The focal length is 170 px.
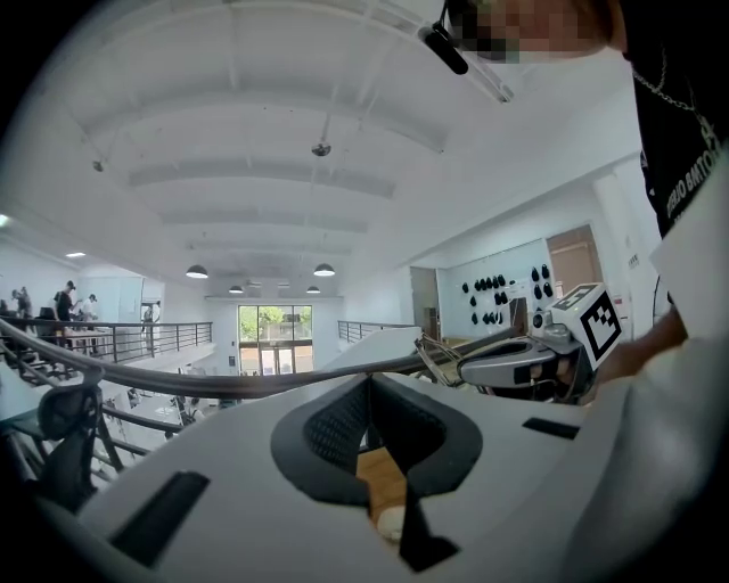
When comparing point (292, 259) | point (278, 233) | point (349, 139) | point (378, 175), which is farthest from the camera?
point (292, 259)

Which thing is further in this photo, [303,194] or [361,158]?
[303,194]

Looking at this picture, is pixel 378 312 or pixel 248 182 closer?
pixel 248 182

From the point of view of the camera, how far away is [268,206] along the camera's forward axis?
3.340 m

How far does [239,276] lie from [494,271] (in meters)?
8.012

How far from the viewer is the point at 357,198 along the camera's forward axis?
11.224ft

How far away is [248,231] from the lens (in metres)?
3.984

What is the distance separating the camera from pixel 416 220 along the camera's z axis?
2724mm

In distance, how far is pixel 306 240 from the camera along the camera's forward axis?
16.027ft

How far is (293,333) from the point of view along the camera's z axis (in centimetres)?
632.0

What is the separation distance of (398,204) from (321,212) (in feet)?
5.954

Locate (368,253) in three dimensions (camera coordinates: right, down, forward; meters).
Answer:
(0.044, -0.992, 4.469)

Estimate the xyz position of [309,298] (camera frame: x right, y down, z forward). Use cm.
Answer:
(-222.9, 31.1, 647.5)

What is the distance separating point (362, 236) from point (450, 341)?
3.675 m

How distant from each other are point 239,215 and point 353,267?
349.4cm

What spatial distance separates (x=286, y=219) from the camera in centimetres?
374.7

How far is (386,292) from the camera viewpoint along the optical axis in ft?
13.360
